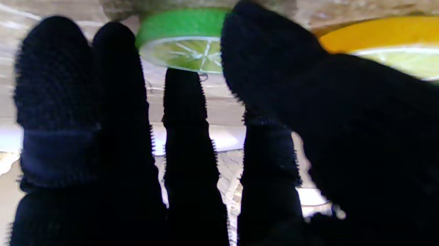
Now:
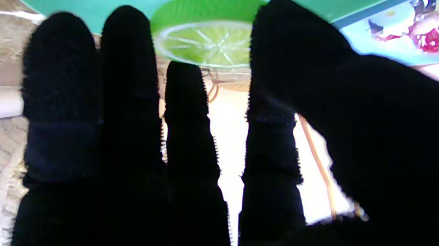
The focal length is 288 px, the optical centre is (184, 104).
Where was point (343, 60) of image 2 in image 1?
on the gripper
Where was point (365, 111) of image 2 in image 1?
on the gripper
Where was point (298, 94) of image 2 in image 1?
on the gripper
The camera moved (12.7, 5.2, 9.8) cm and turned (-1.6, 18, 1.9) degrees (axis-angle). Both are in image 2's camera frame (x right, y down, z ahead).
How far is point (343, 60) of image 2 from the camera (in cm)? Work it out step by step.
Match in image 1: it moves with the camera, so can't triangulate
Depth ≈ 6.5 cm
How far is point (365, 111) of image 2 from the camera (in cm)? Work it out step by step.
Match in image 1: it moves with the camera, so can't triangulate
Depth ≈ 5.6 cm
